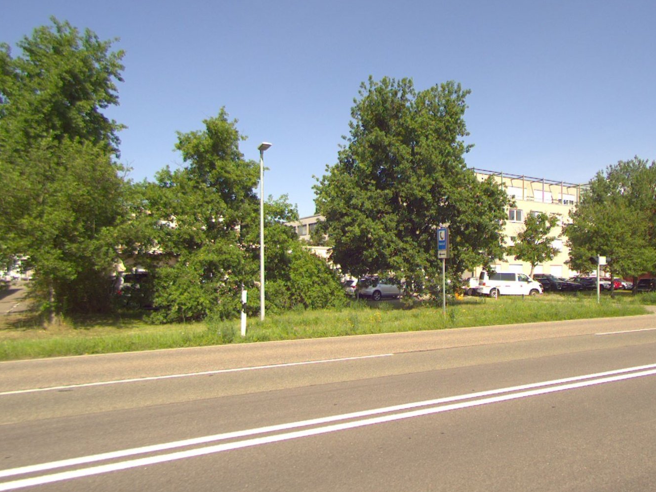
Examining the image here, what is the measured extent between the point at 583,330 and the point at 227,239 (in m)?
14.3

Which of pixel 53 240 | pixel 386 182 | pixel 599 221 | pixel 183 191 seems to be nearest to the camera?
pixel 53 240

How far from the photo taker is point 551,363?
277 inches

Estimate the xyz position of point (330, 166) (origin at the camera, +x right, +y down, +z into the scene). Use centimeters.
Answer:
(15, -388, 2507)

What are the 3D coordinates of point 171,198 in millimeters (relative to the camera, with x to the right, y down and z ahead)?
(-6308, -1852, 20260)

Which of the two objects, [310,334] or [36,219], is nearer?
[310,334]

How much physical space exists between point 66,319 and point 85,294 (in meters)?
4.39

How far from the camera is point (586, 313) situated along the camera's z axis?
1639cm

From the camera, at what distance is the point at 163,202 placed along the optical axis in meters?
20.5

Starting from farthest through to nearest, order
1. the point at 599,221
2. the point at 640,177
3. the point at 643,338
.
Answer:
1. the point at 640,177
2. the point at 599,221
3. the point at 643,338

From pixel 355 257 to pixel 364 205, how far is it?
475 cm

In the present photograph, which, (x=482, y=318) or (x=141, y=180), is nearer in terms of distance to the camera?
(x=482, y=318)

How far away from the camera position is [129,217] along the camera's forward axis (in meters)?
16.4

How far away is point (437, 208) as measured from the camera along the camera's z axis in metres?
21.1

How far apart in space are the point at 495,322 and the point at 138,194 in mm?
14479

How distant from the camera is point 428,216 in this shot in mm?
23826

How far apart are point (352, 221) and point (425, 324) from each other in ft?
29.8

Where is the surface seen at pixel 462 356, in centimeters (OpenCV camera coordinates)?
(224, 175, 791)

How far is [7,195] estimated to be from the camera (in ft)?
53.2

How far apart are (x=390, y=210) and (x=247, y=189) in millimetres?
6970

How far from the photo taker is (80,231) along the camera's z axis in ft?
56.3

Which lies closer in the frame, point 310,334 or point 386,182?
point 310,334

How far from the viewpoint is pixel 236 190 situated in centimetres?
2116
